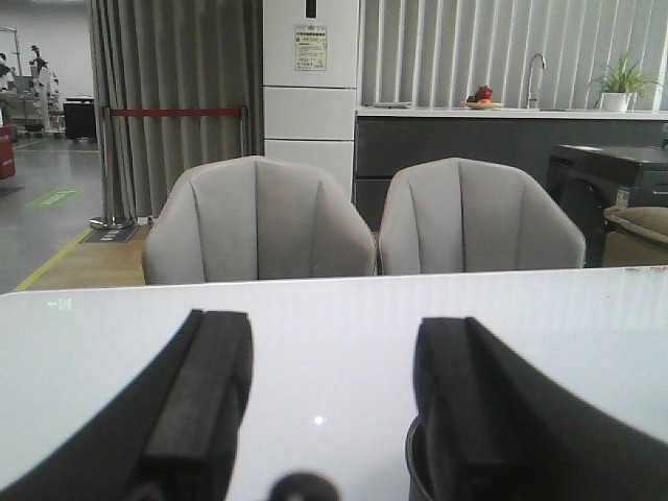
[INFO] depth to point (442, 295): 854mm
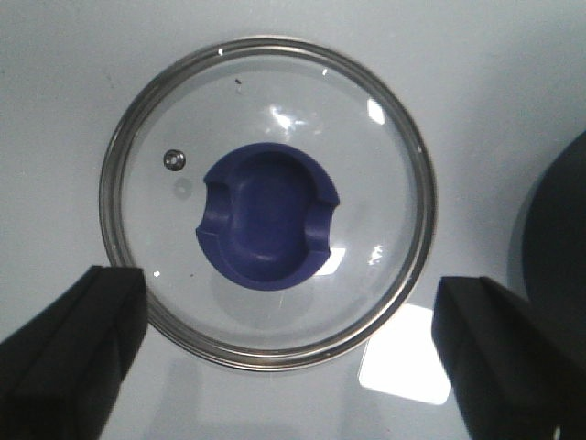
[INFO] depth to point (309, 302): 246mm
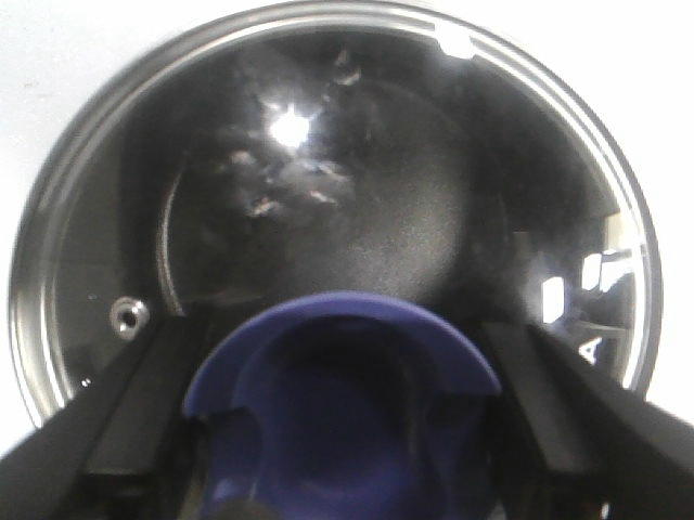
[INFO] depth to point (442, 267): 225mm
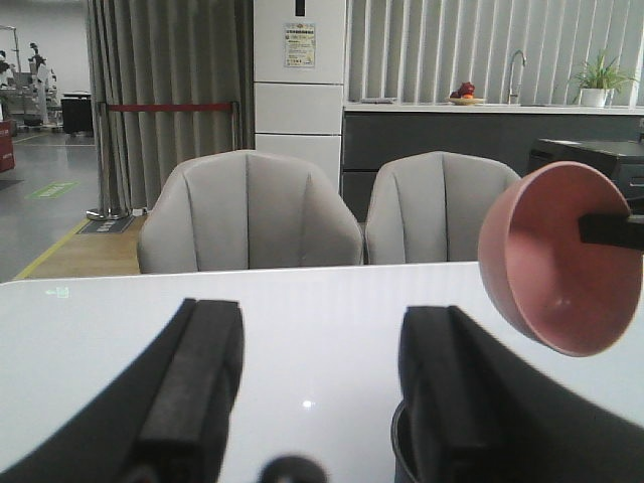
[INFO] depth to point (299, 392): 548mm
